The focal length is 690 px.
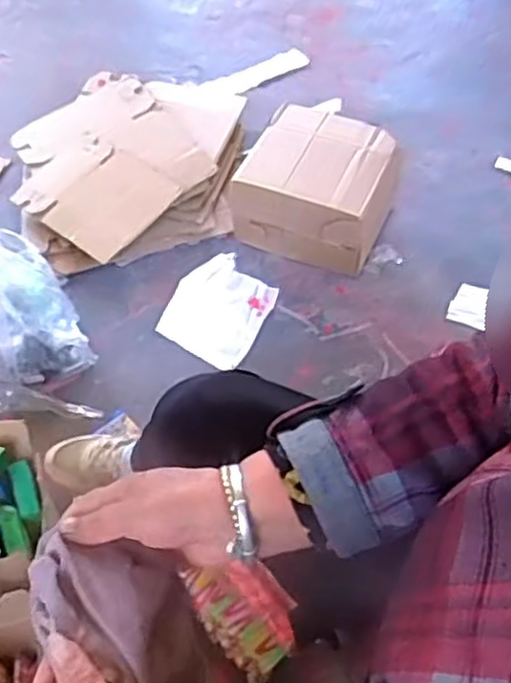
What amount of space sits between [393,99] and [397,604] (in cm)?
139.6

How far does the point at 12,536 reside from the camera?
2.358ft

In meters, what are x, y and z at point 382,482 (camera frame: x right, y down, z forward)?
(0.075, 0.085, 0.416)

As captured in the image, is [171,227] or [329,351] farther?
[171,227]

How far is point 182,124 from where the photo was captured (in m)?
1.39

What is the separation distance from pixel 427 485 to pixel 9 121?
145.9cm

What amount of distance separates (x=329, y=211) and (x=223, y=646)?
686 millimetres

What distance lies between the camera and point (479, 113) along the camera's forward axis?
1532mm

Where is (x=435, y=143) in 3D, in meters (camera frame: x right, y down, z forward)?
(0.354, -0.389, 1.447)

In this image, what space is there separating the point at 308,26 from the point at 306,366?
104.1 centimetres

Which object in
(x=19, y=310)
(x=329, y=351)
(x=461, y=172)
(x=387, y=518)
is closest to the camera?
(x=387, y=518)

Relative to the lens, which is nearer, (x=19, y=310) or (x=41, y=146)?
(x=19, y=310)

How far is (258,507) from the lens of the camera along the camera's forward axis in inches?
16.30

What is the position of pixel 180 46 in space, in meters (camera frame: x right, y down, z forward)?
(-0.185, -0.705, 1.714)

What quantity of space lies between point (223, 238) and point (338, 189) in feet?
0.76

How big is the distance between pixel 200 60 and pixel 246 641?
1.37 metres

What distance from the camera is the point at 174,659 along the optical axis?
0.40 metres

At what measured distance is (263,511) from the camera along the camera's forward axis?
1.360ft

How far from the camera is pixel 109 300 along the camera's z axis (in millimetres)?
1202

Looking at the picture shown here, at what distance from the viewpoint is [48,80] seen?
164.4 centimetres

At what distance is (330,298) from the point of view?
119.1 centimetres

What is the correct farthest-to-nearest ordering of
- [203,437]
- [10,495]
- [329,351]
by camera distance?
[329,351] → [10,495] → [203,437]

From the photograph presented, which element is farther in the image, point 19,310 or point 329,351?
point 329,351
